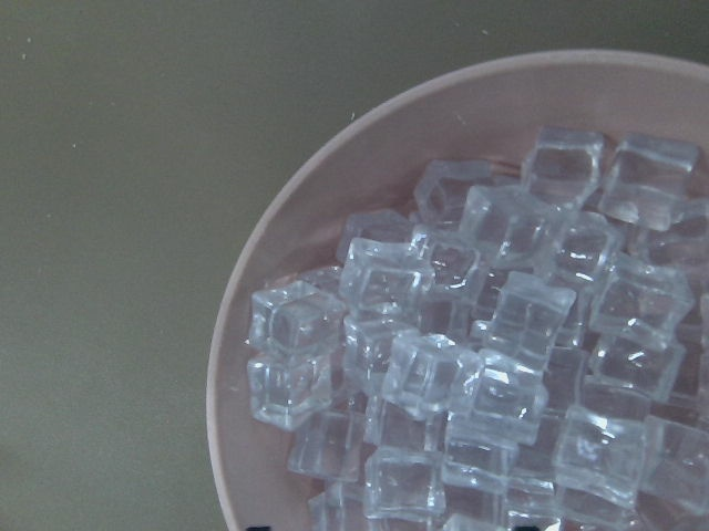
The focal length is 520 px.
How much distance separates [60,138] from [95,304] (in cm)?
9.6

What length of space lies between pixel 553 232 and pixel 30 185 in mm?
286

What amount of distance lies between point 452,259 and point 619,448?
0.264 feet

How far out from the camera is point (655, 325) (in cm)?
16.8

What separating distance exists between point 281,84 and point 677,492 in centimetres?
23.3

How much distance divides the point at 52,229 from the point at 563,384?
0.912 feet

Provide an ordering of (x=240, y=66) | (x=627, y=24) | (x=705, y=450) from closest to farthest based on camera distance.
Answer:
(x=705, y=450), (x=627, y=24), (x=240, y=66)

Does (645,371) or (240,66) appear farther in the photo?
(240,66)

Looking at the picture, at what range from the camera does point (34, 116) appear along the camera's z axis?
29.5cm

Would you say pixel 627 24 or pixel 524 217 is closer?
pixel 524 217

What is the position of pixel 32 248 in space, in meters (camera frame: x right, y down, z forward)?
(-0.187, -0.012, 0.298)

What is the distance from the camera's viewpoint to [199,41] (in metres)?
0.27

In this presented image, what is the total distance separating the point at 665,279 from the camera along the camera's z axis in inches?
6.57

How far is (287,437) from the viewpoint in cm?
18.4

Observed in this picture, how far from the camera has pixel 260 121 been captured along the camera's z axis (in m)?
0.26

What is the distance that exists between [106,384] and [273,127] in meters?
0.17

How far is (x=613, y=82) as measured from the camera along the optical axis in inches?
5.40

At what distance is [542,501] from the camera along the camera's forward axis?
172 millimetres

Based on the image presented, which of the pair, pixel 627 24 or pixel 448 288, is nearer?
pixel 448 288

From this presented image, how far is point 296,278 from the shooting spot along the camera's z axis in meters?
0.18

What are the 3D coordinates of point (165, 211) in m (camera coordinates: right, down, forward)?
(-0.101, -0.030, 0.274)

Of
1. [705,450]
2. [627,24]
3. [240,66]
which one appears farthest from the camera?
[240,66]

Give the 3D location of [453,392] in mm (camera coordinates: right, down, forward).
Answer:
(32, 41, 169)
